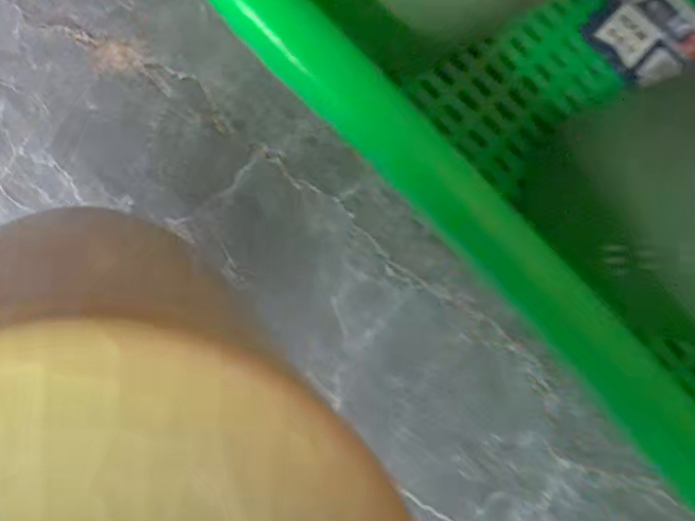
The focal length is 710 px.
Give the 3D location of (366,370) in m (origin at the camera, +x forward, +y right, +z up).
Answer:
(0.281, 0.003, -0.036)

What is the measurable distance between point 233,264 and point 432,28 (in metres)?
0.10

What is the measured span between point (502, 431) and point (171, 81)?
0.17 meters

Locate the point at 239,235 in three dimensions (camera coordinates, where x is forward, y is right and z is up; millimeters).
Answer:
(266, -39, 9)

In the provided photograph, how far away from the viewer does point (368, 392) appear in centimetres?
28.1

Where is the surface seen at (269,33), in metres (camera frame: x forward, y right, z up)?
(0.171, -0.018, 0.050)

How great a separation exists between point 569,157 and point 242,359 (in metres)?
0.21

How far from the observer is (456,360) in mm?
291

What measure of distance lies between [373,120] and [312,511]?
0.12 meters

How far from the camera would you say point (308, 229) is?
274 millimetres

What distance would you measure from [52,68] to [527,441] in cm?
21.1

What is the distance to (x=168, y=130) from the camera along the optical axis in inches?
10.16

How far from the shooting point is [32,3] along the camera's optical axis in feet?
0.79

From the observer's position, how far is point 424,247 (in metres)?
0.29

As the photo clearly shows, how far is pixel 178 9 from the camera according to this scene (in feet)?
0.85

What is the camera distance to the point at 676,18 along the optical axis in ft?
1.03

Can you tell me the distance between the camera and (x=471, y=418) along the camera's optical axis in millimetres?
292
